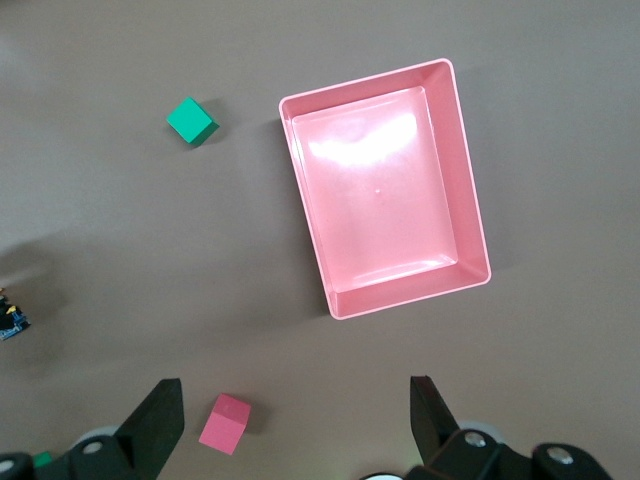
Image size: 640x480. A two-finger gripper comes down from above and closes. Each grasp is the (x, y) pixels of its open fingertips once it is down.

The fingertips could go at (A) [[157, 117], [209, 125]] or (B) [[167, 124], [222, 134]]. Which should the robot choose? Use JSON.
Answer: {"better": "B", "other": "finger_hits_object"}

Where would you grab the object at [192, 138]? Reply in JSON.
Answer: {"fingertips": [[179, 139], [212, 106]]}

